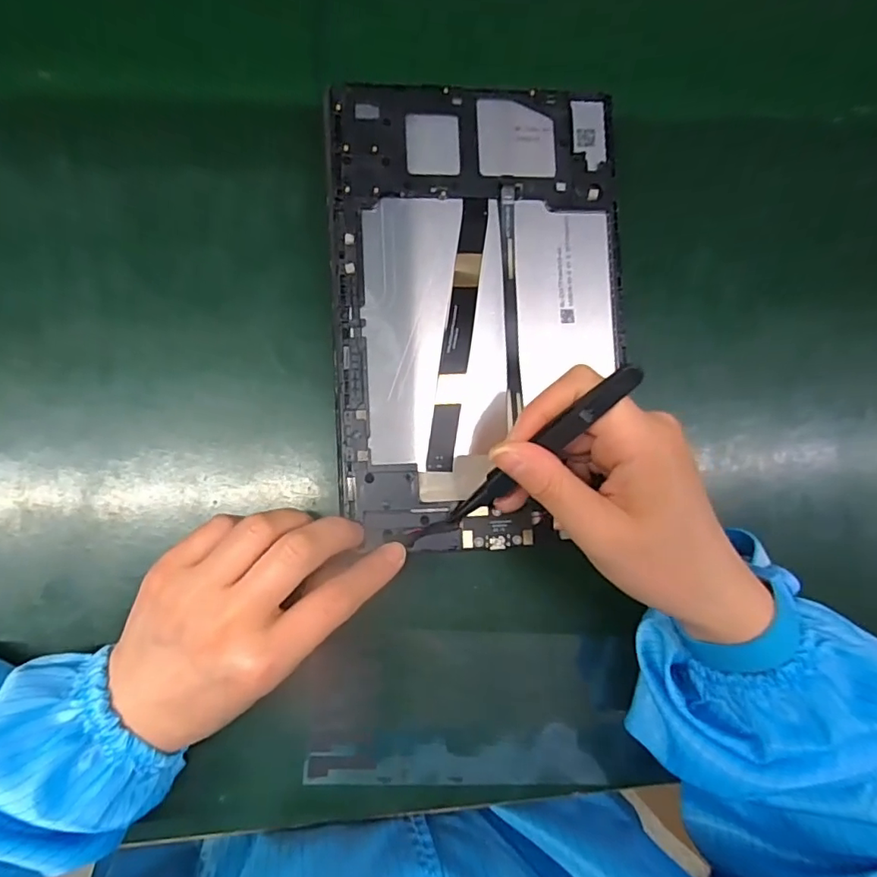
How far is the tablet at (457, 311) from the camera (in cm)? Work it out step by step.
Opposite edges: (381, 85), (398, 540)
Actual size ≈ 23.8 cm
Size in the image = √((398 - 381)² + (540 - 85)²) = 455 px
Focal length ≈ 540 px
Depth = focal length × actual size / size in the image = 540 × 23.8 / 455 = 28.2 cm
